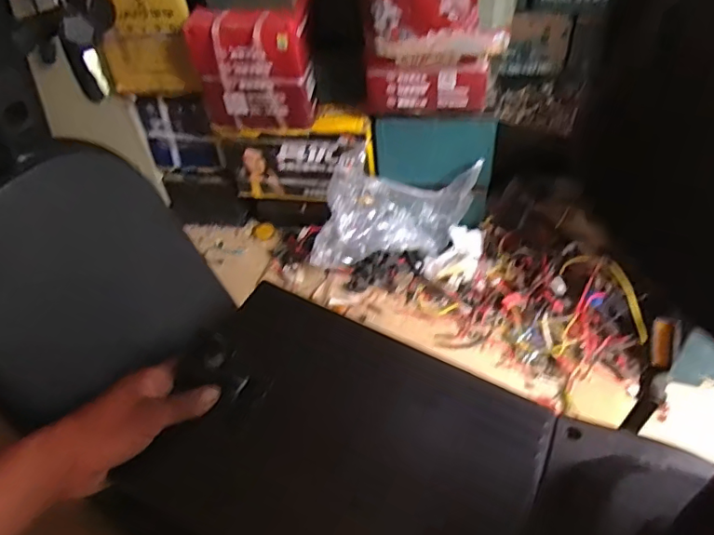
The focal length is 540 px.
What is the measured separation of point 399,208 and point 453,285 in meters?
0.19

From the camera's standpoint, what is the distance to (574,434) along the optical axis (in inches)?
19.48

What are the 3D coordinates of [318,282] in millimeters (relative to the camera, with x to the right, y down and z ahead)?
(-79, 31, 1135)

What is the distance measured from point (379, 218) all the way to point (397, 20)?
1.269ft

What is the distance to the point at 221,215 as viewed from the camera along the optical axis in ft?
4.26

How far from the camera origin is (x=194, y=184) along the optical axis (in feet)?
4.09

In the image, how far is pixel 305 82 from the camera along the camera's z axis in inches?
38.25

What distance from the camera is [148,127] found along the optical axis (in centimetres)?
116.4

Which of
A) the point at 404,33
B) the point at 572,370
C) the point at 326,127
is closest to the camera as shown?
the point at 404,33

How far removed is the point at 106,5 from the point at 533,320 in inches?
32.47

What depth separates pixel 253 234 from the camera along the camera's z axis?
126.4 centimetres

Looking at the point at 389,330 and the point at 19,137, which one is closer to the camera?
the point at 19,137

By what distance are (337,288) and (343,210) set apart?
16.6 cm

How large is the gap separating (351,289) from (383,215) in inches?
6.50

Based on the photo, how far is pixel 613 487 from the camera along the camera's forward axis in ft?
1.40

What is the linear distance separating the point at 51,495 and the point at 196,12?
0.82m

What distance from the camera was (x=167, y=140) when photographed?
1.15m

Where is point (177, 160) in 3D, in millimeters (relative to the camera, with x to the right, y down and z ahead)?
(-391, -234, 1193)

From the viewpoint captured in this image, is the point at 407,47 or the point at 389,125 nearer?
the point at 407,47

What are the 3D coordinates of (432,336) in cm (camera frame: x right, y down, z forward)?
(14.4, 13.1, 102.9)

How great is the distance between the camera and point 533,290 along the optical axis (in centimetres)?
103.2

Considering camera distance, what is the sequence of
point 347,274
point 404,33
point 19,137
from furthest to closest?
point 347,274 > point 404,33 > point 19,137
